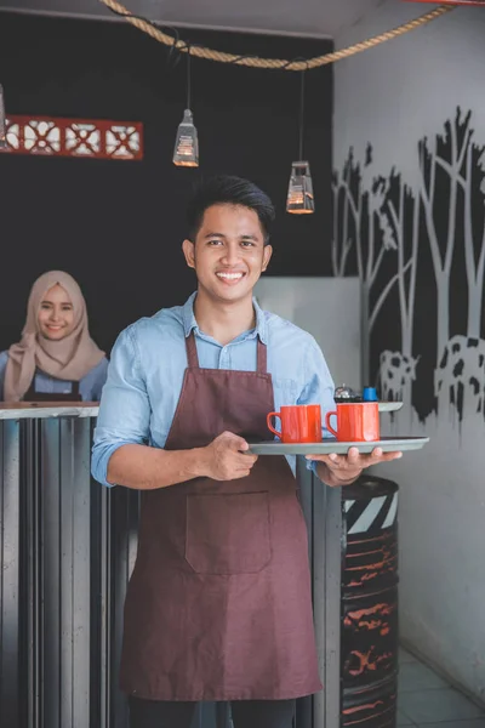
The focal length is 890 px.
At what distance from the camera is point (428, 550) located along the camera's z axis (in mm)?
4457

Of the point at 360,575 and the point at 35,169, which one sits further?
the point at 35,169

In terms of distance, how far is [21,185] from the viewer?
5469mm

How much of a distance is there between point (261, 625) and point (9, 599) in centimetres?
112

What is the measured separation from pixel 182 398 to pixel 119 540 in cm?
105

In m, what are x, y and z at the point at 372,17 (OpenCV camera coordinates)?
(0.77, -2.04, 5.22)

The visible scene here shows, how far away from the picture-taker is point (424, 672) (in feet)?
14.2

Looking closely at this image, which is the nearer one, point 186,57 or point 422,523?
point 422,523

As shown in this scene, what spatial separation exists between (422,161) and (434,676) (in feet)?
8.40

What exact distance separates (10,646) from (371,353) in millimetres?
3150

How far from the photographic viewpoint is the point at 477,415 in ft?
13.1

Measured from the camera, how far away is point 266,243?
2.02 meters

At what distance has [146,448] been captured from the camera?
1.81 m

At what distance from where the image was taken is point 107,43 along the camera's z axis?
5.53 m

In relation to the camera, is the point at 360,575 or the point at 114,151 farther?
the point at 114,151

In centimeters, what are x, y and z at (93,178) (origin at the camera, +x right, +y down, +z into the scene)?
(-93, -116, 558)

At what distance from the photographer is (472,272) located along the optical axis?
3994 mm

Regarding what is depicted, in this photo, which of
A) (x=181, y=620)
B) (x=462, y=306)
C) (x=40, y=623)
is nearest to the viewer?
(x=181, y=620)

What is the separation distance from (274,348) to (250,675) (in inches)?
27.6

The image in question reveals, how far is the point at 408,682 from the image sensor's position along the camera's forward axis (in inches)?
165

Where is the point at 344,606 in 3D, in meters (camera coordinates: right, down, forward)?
(0.35, 0.83, 3.06)

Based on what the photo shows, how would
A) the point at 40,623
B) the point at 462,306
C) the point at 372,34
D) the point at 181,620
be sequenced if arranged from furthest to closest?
the point at 372,34 > the point at 462,306 > the point at 40,623 > the point at 181,620

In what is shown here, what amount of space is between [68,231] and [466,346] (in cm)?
269
